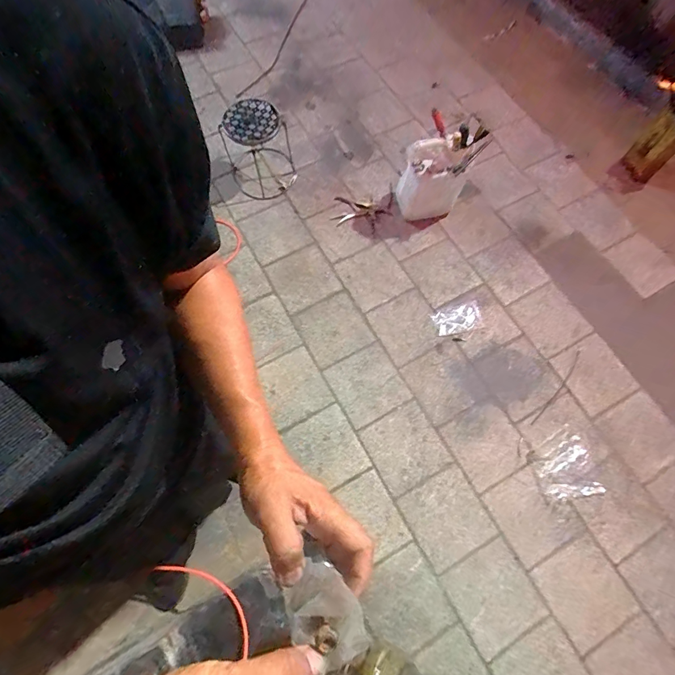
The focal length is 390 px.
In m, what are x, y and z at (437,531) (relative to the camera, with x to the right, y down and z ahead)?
(0.313, 0.610, 1.222)

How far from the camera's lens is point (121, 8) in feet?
0.583

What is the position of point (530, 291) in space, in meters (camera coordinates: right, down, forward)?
(0.730, -0.175, 1.475)

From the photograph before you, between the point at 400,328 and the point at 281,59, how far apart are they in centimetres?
148.7

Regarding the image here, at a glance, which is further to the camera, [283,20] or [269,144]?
[283,20]

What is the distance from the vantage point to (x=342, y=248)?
1.554m

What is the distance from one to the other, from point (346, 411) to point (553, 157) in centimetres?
144.2

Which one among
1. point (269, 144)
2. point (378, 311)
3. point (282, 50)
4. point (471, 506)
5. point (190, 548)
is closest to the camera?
point (190, 548)

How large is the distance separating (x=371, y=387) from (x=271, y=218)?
0.813 meters

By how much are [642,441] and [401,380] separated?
81.7 centimetres

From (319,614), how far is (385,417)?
1069mm

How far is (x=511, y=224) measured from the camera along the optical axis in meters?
1.662

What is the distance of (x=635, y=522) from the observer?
121.6 cm

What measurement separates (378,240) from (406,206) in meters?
0.204

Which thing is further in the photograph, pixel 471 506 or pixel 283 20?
pixel 283 20

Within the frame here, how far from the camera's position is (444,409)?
4.393 ft

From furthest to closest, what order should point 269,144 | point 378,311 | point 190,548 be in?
point 269,144
point 378,311
point 190,548

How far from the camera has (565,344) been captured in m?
1.418

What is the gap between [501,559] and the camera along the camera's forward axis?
47.20 inches

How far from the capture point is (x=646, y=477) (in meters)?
1.269

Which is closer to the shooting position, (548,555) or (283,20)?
(548,555)

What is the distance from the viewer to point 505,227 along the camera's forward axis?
5.450ft

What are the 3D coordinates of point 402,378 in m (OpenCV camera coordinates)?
(0.229, 0.145, 1.371)
